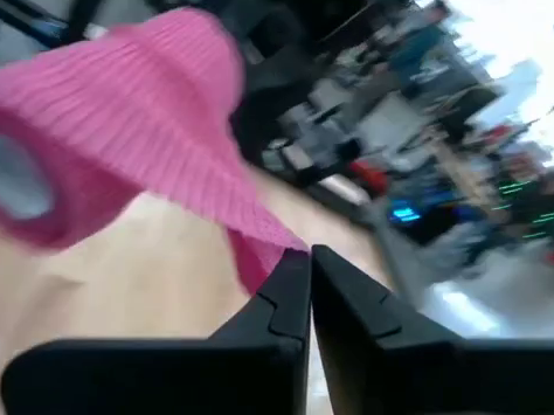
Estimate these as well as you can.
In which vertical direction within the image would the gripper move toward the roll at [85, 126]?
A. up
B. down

A

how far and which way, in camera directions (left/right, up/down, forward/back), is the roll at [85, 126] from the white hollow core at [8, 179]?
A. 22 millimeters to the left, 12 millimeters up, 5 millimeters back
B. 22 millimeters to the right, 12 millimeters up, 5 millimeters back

B

